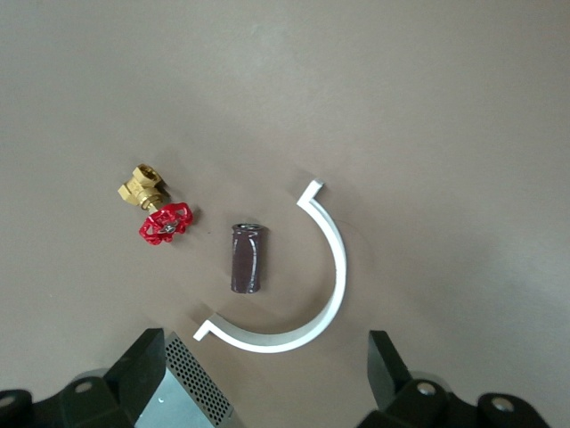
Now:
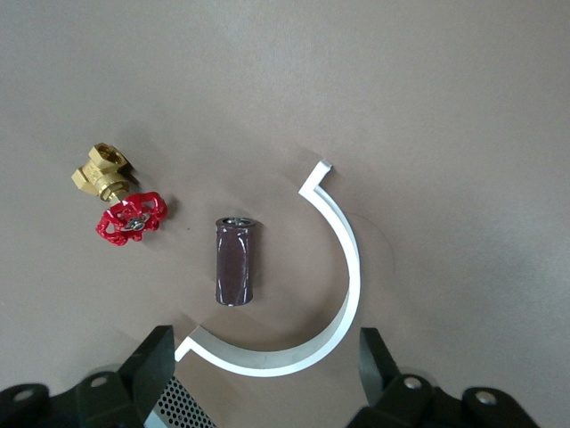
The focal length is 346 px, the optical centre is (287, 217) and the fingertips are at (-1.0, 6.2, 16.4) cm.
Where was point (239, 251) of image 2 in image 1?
[250, 250]
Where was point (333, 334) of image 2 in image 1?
[323, 318]
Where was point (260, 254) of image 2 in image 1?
[266, 253]
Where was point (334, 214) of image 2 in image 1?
[325, 221]
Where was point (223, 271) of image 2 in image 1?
[237, 266]
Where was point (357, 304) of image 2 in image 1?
[343, 295]
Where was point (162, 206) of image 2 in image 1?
[189, 214]
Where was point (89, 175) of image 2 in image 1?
[132, 189]
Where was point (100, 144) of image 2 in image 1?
[141, 165]
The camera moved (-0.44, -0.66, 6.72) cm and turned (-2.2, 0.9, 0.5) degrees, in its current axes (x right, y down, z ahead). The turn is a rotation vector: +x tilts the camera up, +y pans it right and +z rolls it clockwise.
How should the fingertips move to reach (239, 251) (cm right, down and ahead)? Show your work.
Match in image 1: (250, 250)
Lens distortion: small
Corrected for the turn = (250, 250) rotated by (2.2, -0.9, -0.5) degrees = (245, 237)
Disparity in y = 237 - 251 = -14 px
Pixels from centre = 237 - 217 = 20 px
Depth = (focal length * move down - pixels from centre * move ahead) / disparity = (346 * (-0.66) - 20 * 6.72) / (-14) = (-228.36 - 134.4) / (-14) = -362.76 / (-14) = 25.9 cm
Right of the camera = (x - centre x) * depth / focal length = (239 - 287) * 25.9 / 346 = -3.6 cm
Down from the camera = (y - centre y) * depth / focal length = (251 - 217) * 25.9 / 346 = 2.5 cm
Offset = (right, down, depth) - fingertips = (-3.6, 2.5, 25.9) - (-1.0, 6.2, 16.4) = (-2.6, -3.7, 9.5) cm
Would the fingertips close on that exact spot? no
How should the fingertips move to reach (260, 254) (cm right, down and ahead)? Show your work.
Match in image 1: (266, 253)
Lens distortion: small
Corrected for the turn = (266, 253) rotated by (2.2, -0.9, -0.5) degrees = (261, 240)
Disparity in y = 240 - 254 = -14 px
Pixels from centre = 240 - 217 = 23 px
Depth = (focal length * move down - pixels from centre * move ahead) / disparity = (346 * (-0.66) - 23 * 6.72) / (-14) = (-228.36 - 154.56) / (-14) = -382.92 / (-14) = 27.4 cm
Right of the camera = (x - centre x) * depth / focal length = (260 - 287) * 27.4 / 346 = -2.1 cm
Down from the camera = (y - centre y) * depth / focal length = (254 - 217) * 27.4 / 346 = 2.9 cm
Offset = (right, down, depth) - fingertips = (-2.1, 2.9, 27.4) - (-1.0, 6.2, 16.4) = (-1.1, -3.3, 11.0) cm
Would the fingertips close on that exact spot? no
